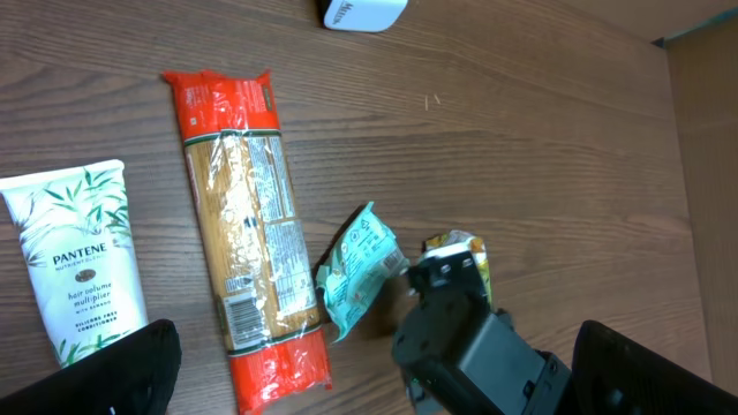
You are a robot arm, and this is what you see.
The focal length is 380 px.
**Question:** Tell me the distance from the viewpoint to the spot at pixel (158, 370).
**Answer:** About 8.7 cm from the camera.

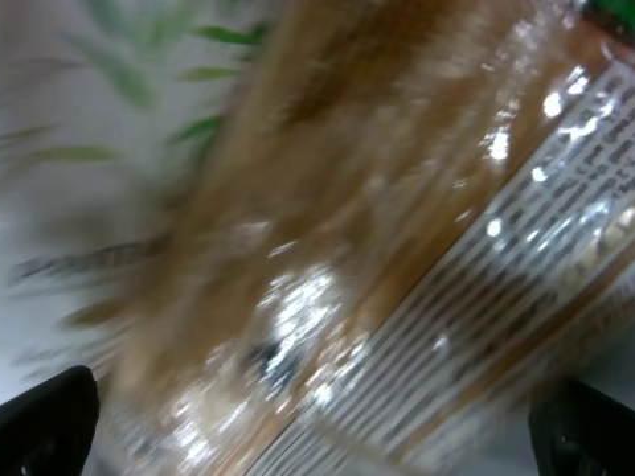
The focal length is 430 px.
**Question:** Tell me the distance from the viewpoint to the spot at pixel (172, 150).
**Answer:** About 8.3 cm from the camera.

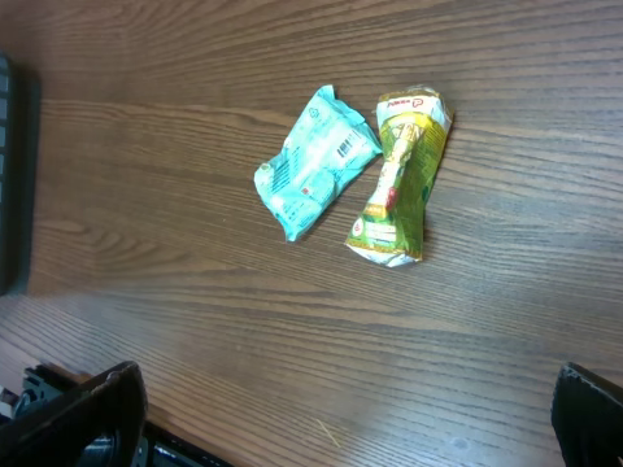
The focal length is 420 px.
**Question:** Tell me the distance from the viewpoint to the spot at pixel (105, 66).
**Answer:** About 56.2 cm from the camera.

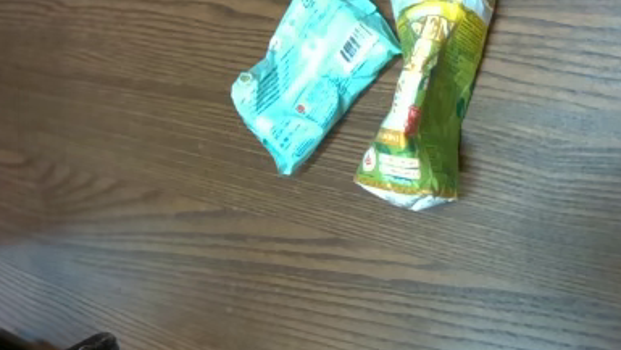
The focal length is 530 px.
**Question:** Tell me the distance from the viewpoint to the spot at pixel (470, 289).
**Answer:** About 32.5 cm from the camera.

